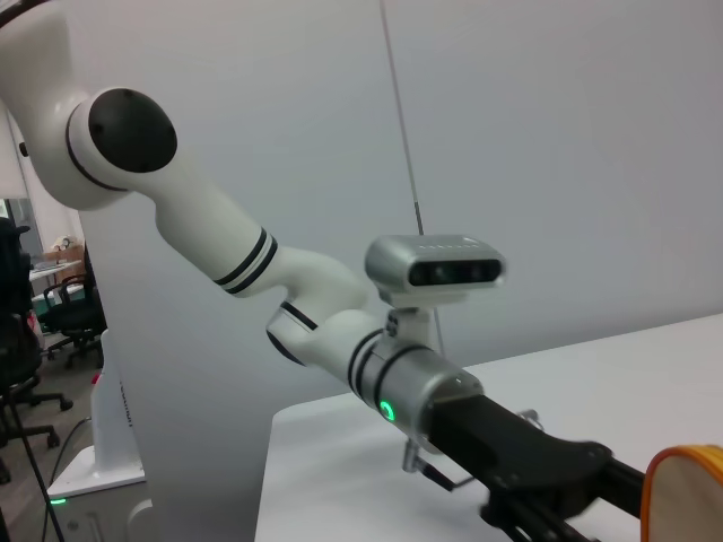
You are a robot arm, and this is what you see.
distance camera to point [163, 341]: 83.8 cm
d(point [163, 341], point [85, 391]): 328.0 cm
viewer distance to point [85, 391]: 379.2 cm
closer to camera (point [441, 481] vs point [321, 195]): point [441, 481]
dist point [321, 195] to point [315, 461]: 34.1 cm
Distance (point [19, 519], point [302, 349]): 236.0 cm
